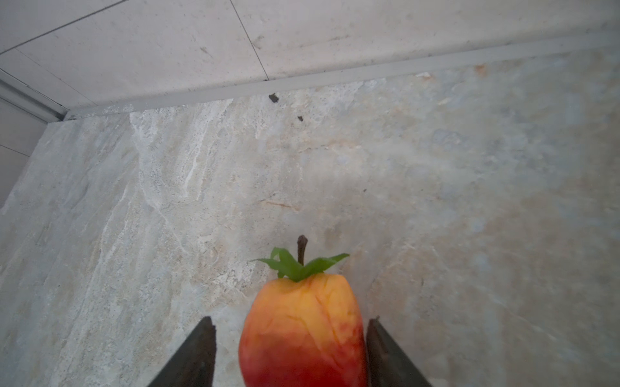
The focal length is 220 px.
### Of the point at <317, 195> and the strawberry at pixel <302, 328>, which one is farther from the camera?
point at <317, 195>

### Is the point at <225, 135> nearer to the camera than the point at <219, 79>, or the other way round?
point at <225, 135>

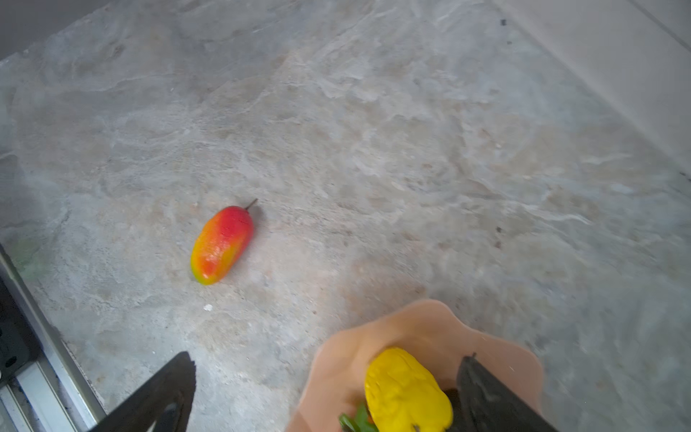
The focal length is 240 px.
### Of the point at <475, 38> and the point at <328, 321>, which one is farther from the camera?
point at <475, 38>

